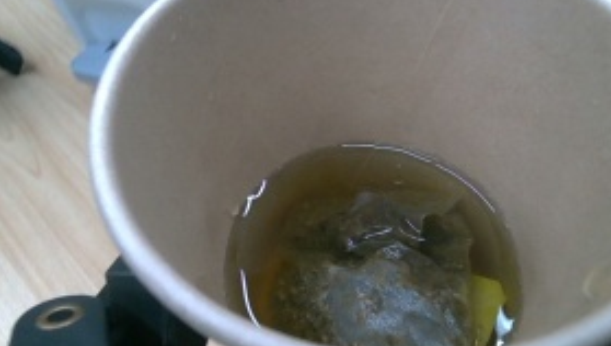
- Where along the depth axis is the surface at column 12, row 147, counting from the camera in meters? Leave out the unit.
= 0.342
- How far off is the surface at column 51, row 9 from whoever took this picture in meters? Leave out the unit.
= 0.462
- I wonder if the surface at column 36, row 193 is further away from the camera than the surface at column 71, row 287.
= Yes.
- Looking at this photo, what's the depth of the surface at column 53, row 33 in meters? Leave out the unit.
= 0.434
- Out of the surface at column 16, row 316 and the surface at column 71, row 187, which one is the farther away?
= surface at column 71, row 187
